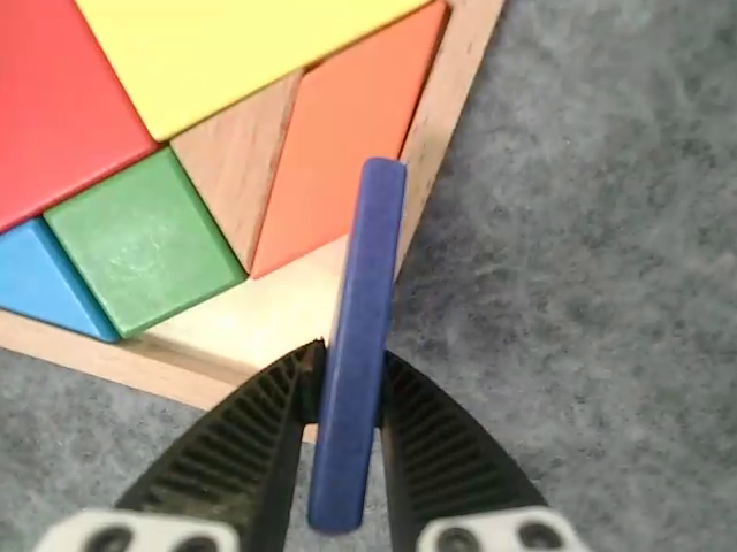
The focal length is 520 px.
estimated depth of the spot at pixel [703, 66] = 4.9 inches
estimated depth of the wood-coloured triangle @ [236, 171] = 4.9 inches
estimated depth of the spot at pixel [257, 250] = 5.0 inches
